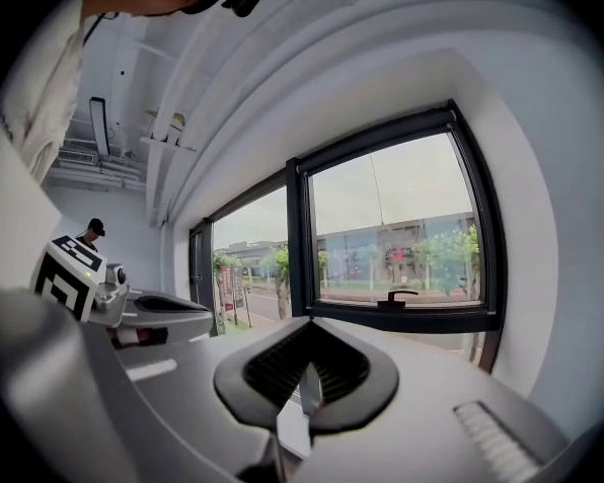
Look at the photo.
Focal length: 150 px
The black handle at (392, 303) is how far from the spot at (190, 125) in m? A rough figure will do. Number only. 1.47
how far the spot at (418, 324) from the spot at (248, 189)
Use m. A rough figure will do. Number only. 1.43
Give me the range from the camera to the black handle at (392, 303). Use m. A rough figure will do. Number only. 0.54
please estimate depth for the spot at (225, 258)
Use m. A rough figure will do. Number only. 1.61
